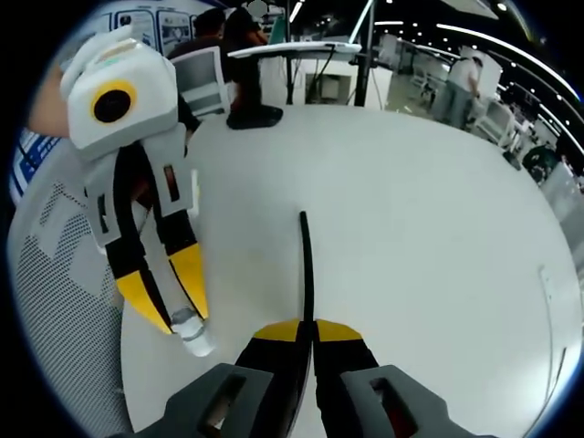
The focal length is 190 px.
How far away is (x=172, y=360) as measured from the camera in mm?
97

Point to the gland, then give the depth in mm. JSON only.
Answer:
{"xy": [192, 332], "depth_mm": 94}

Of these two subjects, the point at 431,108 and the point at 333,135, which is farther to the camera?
the point at 431,108

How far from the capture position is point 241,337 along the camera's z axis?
0.379 ft

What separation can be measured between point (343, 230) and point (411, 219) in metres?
0.079

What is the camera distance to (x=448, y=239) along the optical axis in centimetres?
16.3

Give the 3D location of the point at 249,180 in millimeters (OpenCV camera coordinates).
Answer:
(-58, -53, 208)

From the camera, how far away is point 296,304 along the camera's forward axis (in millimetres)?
131

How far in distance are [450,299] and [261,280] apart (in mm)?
167

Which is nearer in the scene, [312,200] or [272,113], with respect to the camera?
[312,200]

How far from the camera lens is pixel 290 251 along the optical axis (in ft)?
0.515

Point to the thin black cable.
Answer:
[307,264]

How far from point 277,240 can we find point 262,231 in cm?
1.7

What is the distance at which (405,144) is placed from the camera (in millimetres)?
272

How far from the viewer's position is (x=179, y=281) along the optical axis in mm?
100

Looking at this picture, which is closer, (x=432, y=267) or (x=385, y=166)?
(x=432, y=267)

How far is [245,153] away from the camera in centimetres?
24.1

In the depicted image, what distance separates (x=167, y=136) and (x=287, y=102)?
1300 millimetres

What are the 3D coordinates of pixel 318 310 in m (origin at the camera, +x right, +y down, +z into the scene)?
(0.013, 0.060, 0.129)
